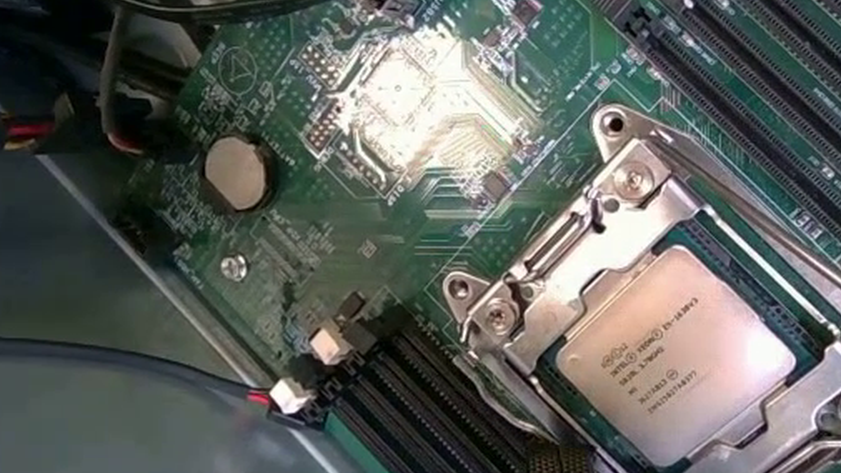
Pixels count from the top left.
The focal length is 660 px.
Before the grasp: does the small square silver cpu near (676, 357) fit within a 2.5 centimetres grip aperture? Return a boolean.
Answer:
False
